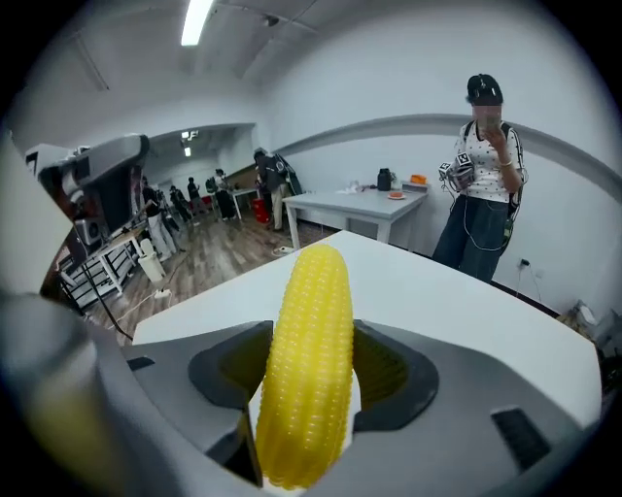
Prompt: Find a corn cob and give the pixel.
Response: (311,358)

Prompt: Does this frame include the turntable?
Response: No

Prompt: If I drew a straight line from the point at (432,245) to the point at (391,291), how long would it be?
Response: About 5.3 ft

